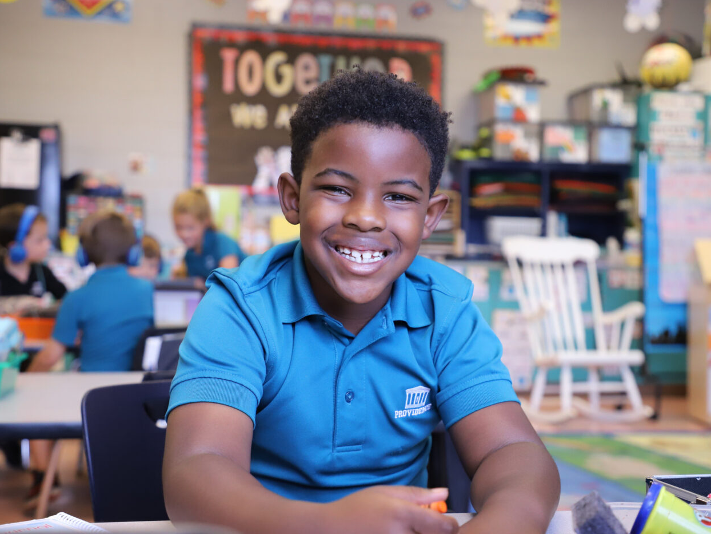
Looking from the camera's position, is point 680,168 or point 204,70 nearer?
point 680,168

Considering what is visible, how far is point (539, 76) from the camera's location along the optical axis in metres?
6.08

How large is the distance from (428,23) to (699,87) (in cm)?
216

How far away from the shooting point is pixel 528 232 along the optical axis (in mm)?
5392

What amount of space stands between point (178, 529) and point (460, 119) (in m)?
5.88

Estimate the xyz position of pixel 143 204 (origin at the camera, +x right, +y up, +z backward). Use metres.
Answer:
(-1.58, 0.47, -5.35)

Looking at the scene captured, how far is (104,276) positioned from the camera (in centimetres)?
256

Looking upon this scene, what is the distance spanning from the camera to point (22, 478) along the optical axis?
2.97 m

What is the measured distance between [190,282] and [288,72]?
9.00 feet

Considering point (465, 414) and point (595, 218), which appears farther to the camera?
point (595, 218)

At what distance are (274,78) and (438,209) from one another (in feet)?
16.1

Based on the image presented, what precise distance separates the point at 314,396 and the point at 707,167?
4562mm

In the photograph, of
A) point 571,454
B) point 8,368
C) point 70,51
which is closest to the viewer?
point 8,368

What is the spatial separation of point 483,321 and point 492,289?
12.3 ft

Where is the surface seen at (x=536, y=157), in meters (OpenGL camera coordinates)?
(1.37, 0.83, -5.45)

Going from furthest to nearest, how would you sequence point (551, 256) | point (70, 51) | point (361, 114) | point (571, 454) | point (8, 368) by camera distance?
1. point (70, 51)
2. point (551, 256)
3. point (571, 454)
4. point (8, 368)
5. point (361, 114)

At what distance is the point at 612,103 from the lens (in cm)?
552

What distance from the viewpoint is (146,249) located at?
12.6 ft

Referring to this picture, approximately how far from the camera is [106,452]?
3.79ft

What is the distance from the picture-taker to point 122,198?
202 inches

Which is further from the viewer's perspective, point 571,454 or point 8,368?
point 571,454

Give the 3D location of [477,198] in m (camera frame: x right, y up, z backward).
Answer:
(0.91, 0.51, -5.36)

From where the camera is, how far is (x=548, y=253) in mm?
4388
